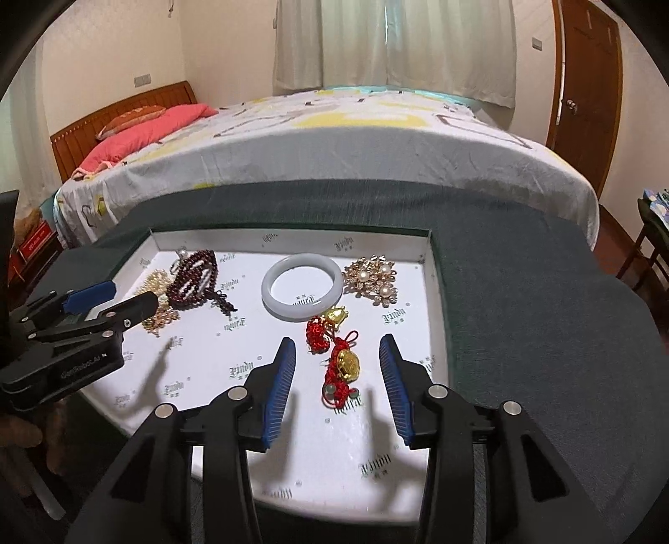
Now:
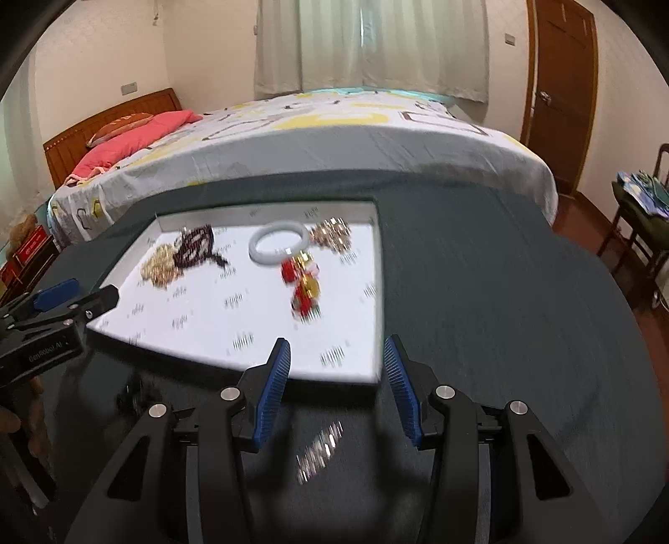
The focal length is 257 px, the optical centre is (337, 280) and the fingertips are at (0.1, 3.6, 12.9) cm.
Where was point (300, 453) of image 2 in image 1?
out of view
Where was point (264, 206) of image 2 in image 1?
[283, 231]
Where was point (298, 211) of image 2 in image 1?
[327, 240]
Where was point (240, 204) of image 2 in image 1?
[252, 226]
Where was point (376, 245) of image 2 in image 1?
[429, 290]
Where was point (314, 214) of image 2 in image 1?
[348, 245]
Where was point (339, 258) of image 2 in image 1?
[383, 315]
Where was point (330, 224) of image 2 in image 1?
[370, 264]
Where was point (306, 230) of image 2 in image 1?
[338, 270]
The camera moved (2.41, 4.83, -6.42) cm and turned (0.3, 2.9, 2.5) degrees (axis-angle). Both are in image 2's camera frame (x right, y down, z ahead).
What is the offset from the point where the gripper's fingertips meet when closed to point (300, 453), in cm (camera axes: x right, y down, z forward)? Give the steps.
Match in image 1: out of view, so can't triangulate
Depth by eye: about 13.4 cm
Right of the camera: about -2.4 cm
Down from the camera: about 10.9 cm
From the fingertips = (right, down, depth) - fingertips = (-2.4, 10.9, 13.4) - (0.1, 3.6, 12.9) = (-2.5, 7.3, 0.5) cm
Would the fingertips close on that exact spot? no
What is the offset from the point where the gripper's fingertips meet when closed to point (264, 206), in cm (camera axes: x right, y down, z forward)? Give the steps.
Match in image 1: (283, 231)
Lens distortion: too large to triangulate
Depth by eye: about 29.9 cm
Right of the camera: about -9.0 cm
Down from the camera: about -9.1 cm
From the fingertips = (right, down, depth) - fingertips = (-9.0, -9.1, 29.9) - (0.1, 3.6, 12.9) = (-9.1, -12.7, 17.0) cm
Would the fingertips close on that exact spot? no
